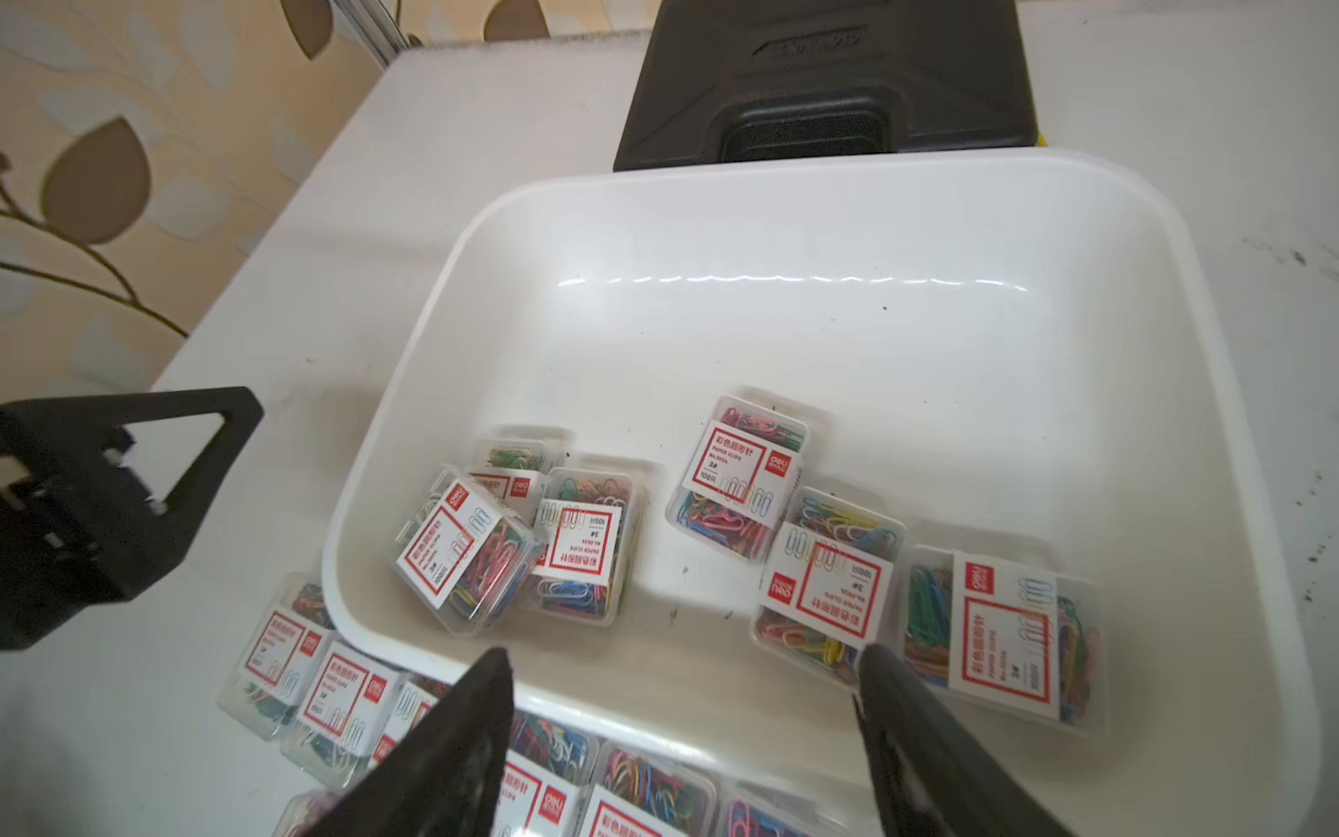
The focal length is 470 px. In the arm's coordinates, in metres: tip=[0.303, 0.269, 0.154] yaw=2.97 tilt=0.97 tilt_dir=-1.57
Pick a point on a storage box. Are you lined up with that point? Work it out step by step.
Storage box: pixel (796, 210)
Spot straight below the gripper: (753, 678)
Gap right in the image ≈ 0.042 m
Gap up in the image ≈ 0.211 m
Image right, in the arm's axes = (cos(yaw), sin(yaw)) = (cos(2.97), sin(2.97)) = (-0.985, 0.171)
Image up, in the arm's axes = (-sin(yaw), cos(yaw)) = (-0.171, -0.985)
Move = gap right * image right + gap up * image up = 0.042 * (-0.985, 0.171) + 0.211 * (-0.171, -0.985) = (-0.077, -0.201) m
New position = tip + move = (0.303, 0.269) + (-0.077, -0.201) = (0.226, 0.068) m
Distance to move = sqrt((-0.077)^2 + (-0.201)^2) = 0.215 m
Lined up (within 0.02 m)? 0.215 >= 0.02, so no
